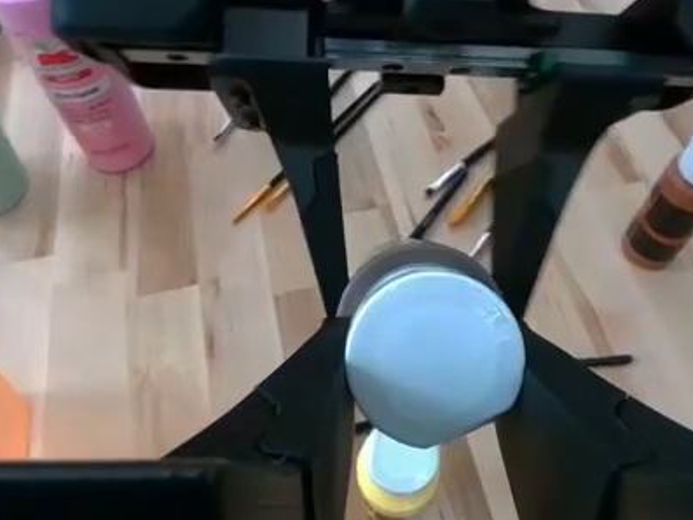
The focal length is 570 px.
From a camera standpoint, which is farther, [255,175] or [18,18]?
[255,175]

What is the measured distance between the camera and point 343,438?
0.08 m

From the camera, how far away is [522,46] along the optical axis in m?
0.15

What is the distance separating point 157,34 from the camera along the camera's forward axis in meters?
0.13

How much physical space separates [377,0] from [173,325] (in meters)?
0.25

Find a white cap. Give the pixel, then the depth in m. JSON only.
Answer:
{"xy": [435, 351], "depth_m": 0.084}

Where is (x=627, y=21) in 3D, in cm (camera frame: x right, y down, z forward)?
(8.0, -6.8, 15.5)

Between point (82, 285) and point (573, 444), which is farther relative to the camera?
point (82, 285)

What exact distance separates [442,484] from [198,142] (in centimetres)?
29.2

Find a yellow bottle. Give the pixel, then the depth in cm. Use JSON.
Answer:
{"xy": [397, 475], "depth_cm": 19.8}

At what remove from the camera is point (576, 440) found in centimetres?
6.7

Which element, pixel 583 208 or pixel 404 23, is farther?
pixel 583 208

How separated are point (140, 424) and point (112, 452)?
0.75 inches

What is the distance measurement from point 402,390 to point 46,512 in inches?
2.20

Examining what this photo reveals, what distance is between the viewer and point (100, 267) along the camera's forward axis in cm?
37.0

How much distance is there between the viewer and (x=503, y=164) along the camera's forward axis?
0.17 meters

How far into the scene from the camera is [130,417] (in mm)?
316

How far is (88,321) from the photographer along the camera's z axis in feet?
1.15

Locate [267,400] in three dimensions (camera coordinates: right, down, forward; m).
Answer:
(-0.010, 0.018, 0.074)
